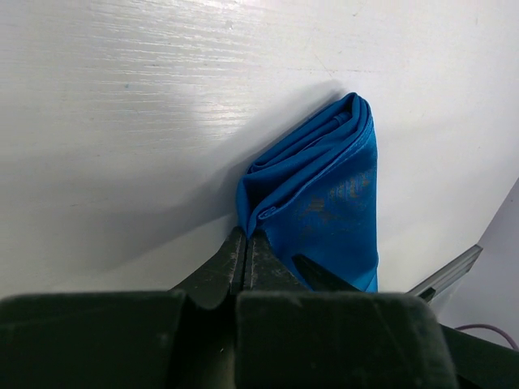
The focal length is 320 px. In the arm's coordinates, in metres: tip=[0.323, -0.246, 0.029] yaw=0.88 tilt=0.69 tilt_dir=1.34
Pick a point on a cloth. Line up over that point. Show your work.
Cloth: at (306, 192)
Where the gripper would land: (229, 214)
Error right in the picture ~ 0.039 m
Error up in the picture ~ 0.006 m
Picture right, in the arm's axes = (cos(yaw), sin(yaw)) = (cos(0.88), sin(0.88)) = (0.637, 0.771)
Picture up, in the arm's axes = (-sin(yaw), cos(yaw)) = (-0.771, 0.637)
Move = error right * picture right + error up * picture up = 0.039 * (0.637, 0.771) + 0.006 * (-0.771, 0.637) = (0.020, 0.034) m
Target = tip + move = (0.323, -0.246) + (0.020, 0.034) = (0.343, -0.212) m
Distance to move = sqrt(0.020**2 + 0.034**2) = 0.039 m
Lined up to begin with (within 0.02 m)? 0.039 >= 0.02, so no
